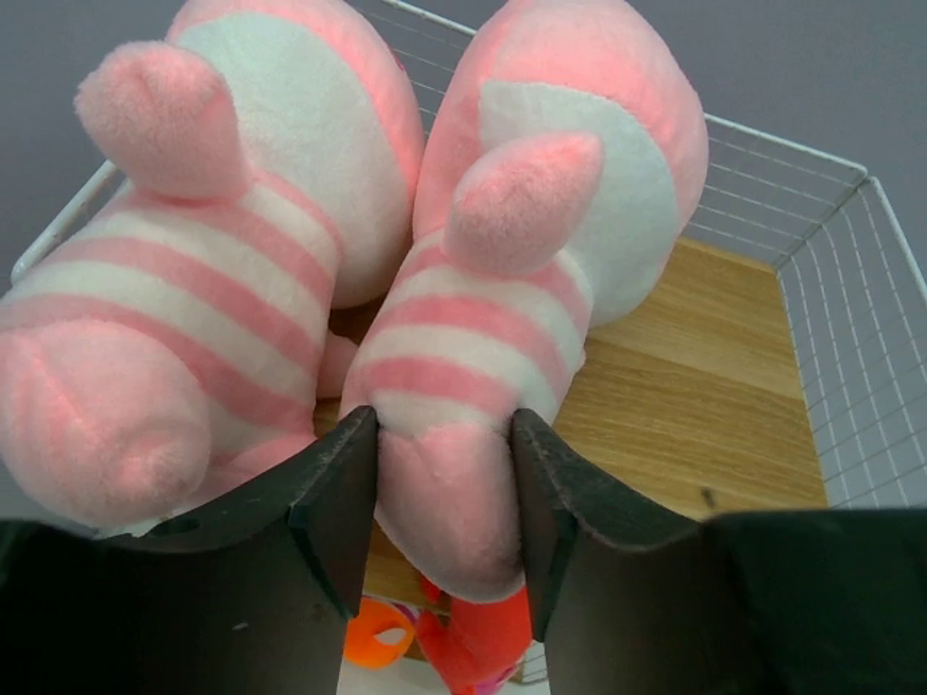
**Question:** If the toy seen at <474, 652> stays put and the pink striped animal seen at <168, 348> is nudged sideways toward it, is the pink striped animal seen at <168, 348> nudged right or left?
**Answer:** Right

**Question:** If someone who confuses left with right were asked to point at the object on the left here, which would they point at, the toy seen at <474, 652> or the pink striped animal seen at <168, 348>?
**Answer:** The toy

